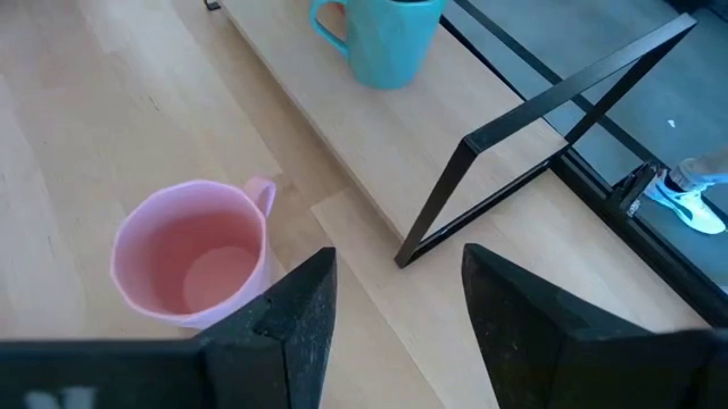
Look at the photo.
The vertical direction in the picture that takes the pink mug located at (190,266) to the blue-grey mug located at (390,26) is up.
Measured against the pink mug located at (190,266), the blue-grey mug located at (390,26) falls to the right in the image.
